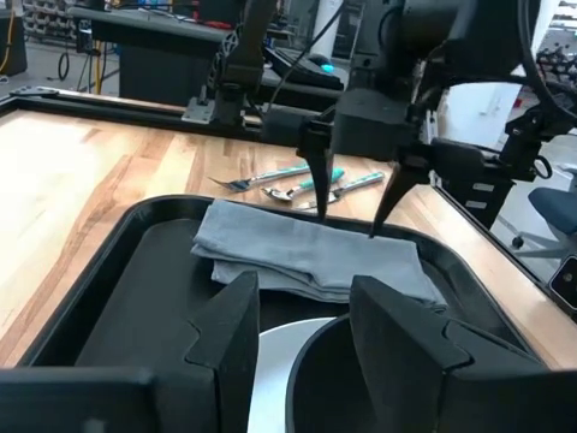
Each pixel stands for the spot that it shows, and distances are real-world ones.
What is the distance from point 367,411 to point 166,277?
0.198 m

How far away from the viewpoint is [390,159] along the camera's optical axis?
0.292m

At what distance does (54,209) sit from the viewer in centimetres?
39.8

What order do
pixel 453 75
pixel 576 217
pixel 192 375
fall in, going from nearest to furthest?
1. pixel 192 375
2. pixel 453 75
3. pixel 576 217

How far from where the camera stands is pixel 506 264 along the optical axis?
490 mm

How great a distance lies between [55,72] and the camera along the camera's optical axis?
3392 millimetres

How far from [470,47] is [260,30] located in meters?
0.431

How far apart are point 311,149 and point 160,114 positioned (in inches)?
17.72

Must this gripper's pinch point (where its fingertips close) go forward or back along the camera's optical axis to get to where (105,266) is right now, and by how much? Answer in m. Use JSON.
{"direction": "forward", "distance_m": 0.201}

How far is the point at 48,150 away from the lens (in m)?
0.522

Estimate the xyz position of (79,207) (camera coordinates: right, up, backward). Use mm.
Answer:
(-228, 10, -412)

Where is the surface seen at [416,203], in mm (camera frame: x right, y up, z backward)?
(195, 19, -607)

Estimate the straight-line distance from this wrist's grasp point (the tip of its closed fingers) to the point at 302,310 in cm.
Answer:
23.7

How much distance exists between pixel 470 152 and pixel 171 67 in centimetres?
124.9

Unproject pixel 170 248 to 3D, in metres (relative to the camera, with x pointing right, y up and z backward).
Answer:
(-0.117, -0.031, -0.378)

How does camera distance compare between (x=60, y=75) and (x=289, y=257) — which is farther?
(x=60, y=75)

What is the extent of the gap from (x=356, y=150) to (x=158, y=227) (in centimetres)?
22.7

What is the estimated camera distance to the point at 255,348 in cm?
9.2

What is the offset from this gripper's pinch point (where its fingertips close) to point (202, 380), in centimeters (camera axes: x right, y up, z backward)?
(-1.6, -0.2, 5.9)

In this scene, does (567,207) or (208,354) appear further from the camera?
(567,207)

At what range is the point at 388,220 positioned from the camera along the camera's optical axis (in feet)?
1.771

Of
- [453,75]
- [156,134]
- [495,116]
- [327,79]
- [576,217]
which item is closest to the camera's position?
[453,75]

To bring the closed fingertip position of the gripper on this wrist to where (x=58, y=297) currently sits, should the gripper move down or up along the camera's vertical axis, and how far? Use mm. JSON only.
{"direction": "down", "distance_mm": 44}

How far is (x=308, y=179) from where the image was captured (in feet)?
1.944

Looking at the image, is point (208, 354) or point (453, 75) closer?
point (208, 354)

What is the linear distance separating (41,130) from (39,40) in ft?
15.068

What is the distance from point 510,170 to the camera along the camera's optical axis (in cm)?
80.0
